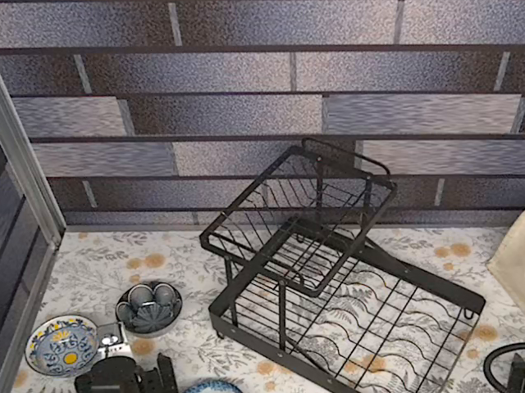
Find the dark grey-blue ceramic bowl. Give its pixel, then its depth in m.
(145, 306), 1.082 m
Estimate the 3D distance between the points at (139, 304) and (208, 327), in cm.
13.3
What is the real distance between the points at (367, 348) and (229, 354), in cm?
24.1
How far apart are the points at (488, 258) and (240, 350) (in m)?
0.52
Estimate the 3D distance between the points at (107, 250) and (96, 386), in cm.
53.6
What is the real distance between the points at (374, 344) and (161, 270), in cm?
44.5
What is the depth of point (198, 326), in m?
1.08
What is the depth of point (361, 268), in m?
1.16
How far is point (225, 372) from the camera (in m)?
1.02
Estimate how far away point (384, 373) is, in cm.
101.4
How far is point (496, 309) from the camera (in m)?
1.11
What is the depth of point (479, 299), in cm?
104.0
